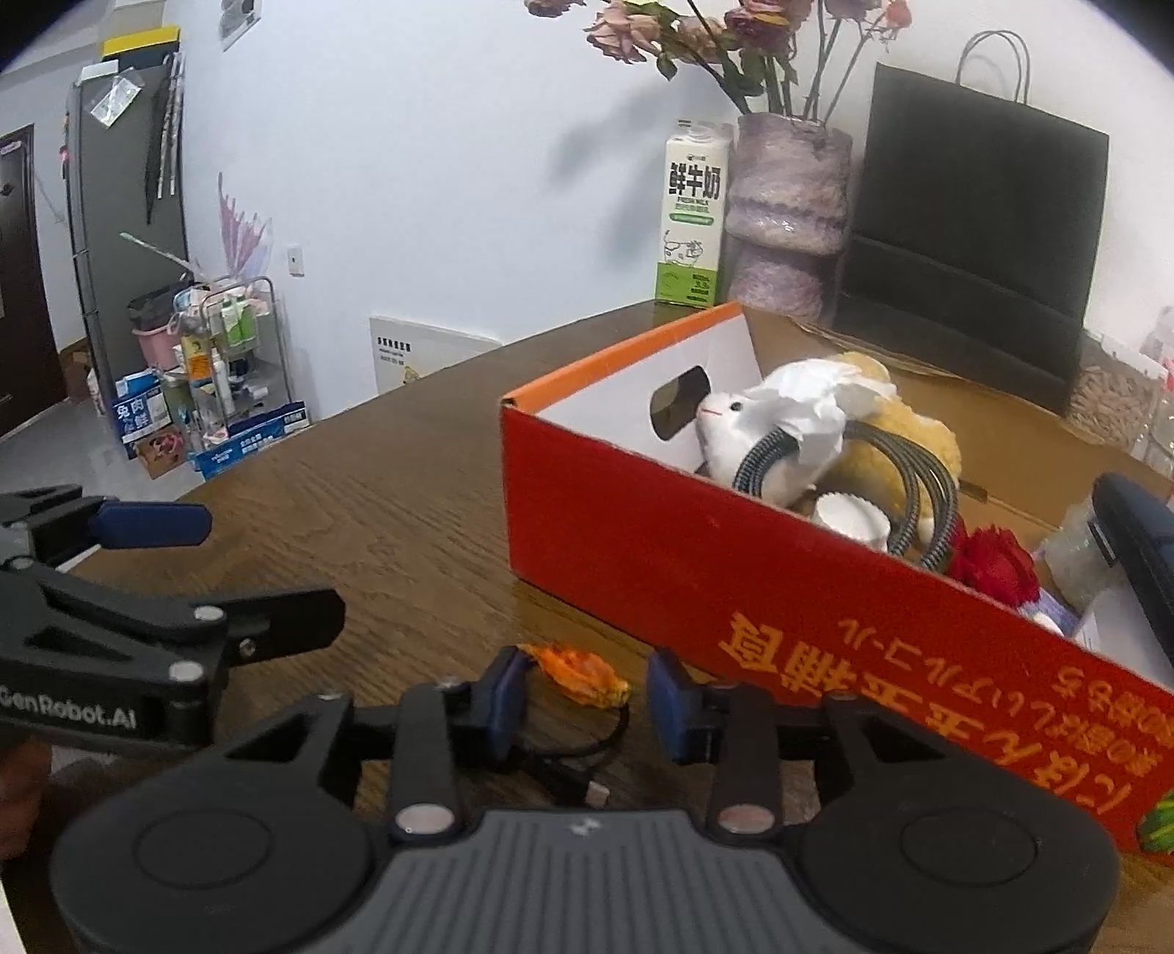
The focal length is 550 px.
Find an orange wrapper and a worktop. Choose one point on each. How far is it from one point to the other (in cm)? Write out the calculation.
Orange wrapper: at (583, 671), depth: about 16.1 cm
Worktop: at (411, 514), depth: about 24.5 cm
Gap across the image: about 9.5 cm
Depth gap = 24.5 - 16.1 = 8.4 cm
Straight-line distance = sqrt(gap across the image^2 + depth gap^2) = sqrt(9.5^2 + 8.4^2) = 12.7 cm
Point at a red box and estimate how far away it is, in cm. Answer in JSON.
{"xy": [734, 587], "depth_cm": 14.6}
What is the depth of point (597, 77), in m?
0.582
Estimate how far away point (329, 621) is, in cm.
14.1
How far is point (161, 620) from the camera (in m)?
0.090
